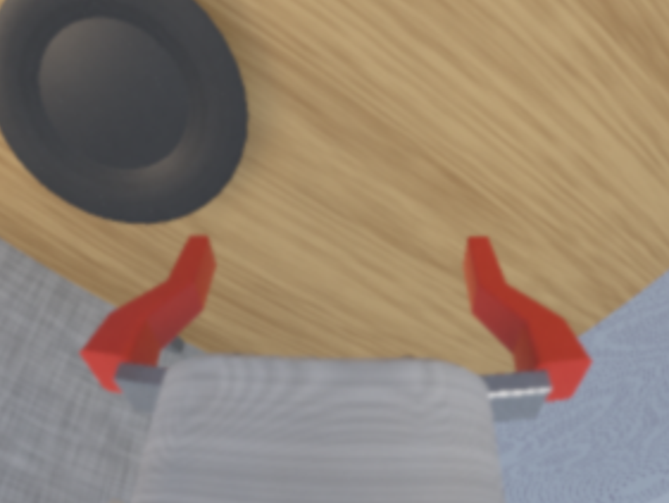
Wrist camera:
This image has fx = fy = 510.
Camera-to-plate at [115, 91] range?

13.8 in

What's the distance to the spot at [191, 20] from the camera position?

11.8 in

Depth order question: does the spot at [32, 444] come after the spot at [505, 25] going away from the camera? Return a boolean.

true

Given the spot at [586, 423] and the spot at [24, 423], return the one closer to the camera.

the spot at [24, 423]

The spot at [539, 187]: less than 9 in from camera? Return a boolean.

false

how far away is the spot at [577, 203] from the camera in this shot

16.1 in

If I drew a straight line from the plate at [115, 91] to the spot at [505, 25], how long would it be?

11.4 in

